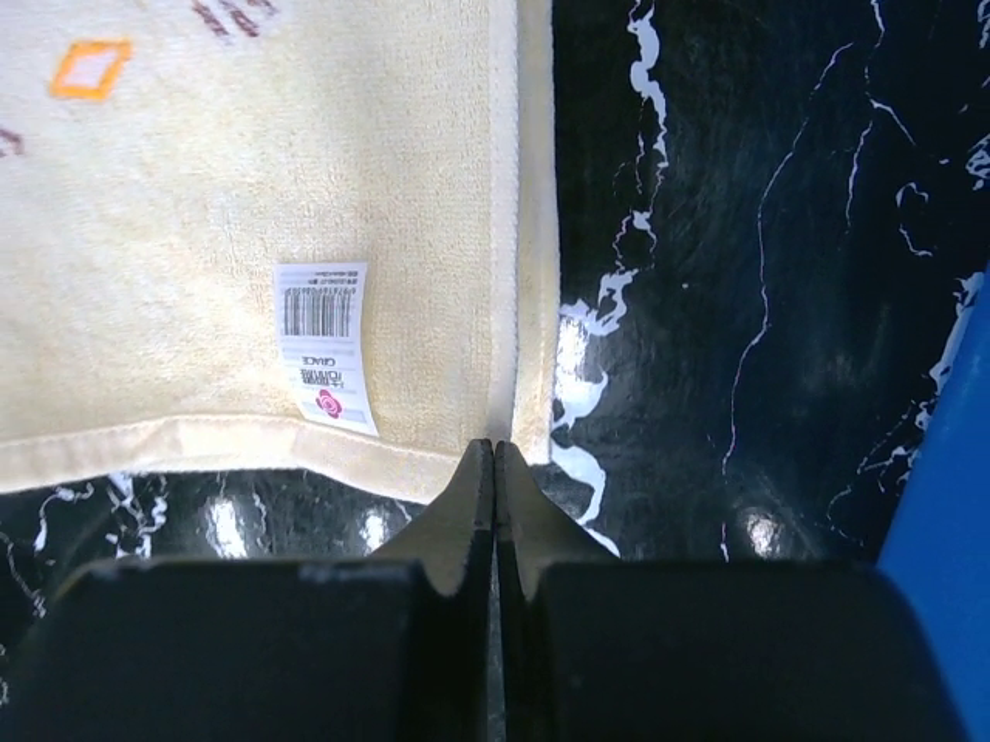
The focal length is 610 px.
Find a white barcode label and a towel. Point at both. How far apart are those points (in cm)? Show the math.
White barcode label: at (317, 297), depth ≈ 17.5 cm
Towel: at (197, 146), depth ≈ 16.6 cm
Offset across the image ≈ 5.1 cm
Depth offset = 17.5 - 16.6 = 0.9 cm
Total distance = √(offset across the image² + depth offset²) = √(5.1² + 0.9²) = 5.2 cm
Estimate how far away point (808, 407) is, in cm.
19.6
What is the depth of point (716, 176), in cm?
16.5
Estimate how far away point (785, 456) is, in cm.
20.5
